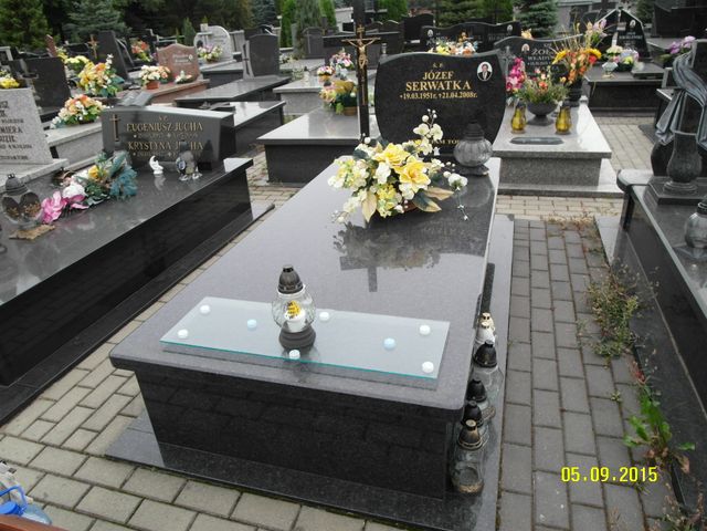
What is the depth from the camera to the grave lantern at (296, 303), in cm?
135.1
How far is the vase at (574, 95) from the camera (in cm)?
481.5
